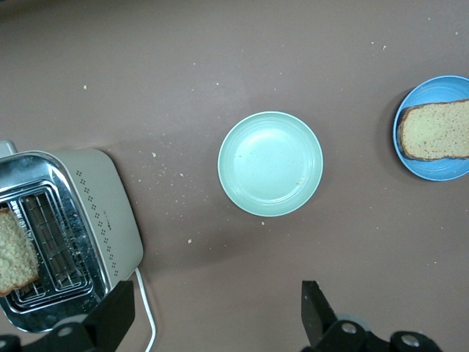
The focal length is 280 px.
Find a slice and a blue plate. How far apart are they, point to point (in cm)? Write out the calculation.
Slice: pixel (434, 128), depth ~ 52.6 cm
Blue plate: pixel (443, 88), depth ~ 53.3 cm
Difference across the image ~ 8.1 cm
Depth difference = 53.3 - 52.6 = 0.7 cm
Distance = sqrt(difference across the image**2 + depth difference**2) = sqrt(8.1**2 + 0.7**2) = 8.1 cm
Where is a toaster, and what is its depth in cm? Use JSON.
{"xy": [66, 196], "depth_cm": 37.3}
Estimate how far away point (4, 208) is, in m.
0.380
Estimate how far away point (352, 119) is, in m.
0.547
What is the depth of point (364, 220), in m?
0.574
